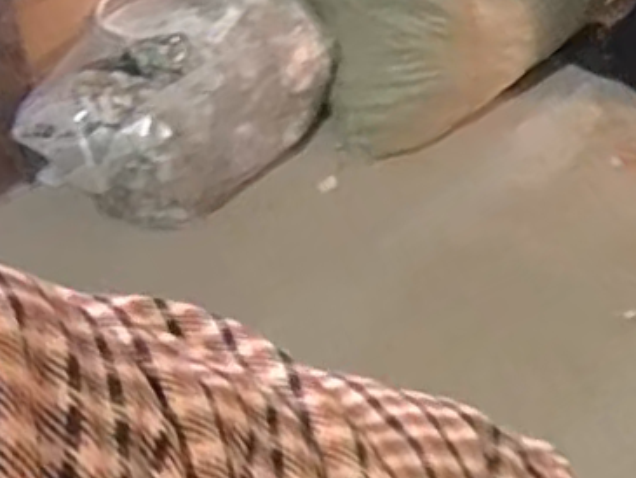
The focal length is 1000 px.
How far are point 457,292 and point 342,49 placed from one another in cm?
38.9

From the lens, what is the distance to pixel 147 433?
0.202 metres

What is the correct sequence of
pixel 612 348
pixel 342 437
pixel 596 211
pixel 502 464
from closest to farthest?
pixel 342 437 → pixel 502 464 → pixel 612 348 → pixel 596 211

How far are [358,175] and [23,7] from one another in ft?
1.745

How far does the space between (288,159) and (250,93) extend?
0.475 feet

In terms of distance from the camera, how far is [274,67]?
1364mm

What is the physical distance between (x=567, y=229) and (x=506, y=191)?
0.106 m

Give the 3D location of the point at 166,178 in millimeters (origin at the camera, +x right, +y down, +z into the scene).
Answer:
(-206, -82, 1339)

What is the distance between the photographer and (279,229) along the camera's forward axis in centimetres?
142.6

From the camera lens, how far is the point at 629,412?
4.004 ft

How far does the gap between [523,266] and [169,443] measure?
47.30 inches

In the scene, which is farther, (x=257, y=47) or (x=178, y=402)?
(x=257, y=47)

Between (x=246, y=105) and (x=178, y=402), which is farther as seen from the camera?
(x=246, y=105)

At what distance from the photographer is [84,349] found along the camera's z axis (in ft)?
0.669

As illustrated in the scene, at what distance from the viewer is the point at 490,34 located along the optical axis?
4.556ft

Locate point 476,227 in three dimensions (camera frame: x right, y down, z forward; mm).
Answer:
(220, -18, 1420)

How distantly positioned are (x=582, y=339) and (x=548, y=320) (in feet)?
0.163

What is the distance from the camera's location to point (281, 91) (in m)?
1.398

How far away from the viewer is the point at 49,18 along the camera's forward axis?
1346 millimetres

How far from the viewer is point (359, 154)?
4.863ft

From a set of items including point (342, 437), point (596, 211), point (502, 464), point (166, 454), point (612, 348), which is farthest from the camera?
point (596, 211)

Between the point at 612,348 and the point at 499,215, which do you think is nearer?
the point at 612,348

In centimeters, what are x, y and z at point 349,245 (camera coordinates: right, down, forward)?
(4.3, 0.7, 142.1)
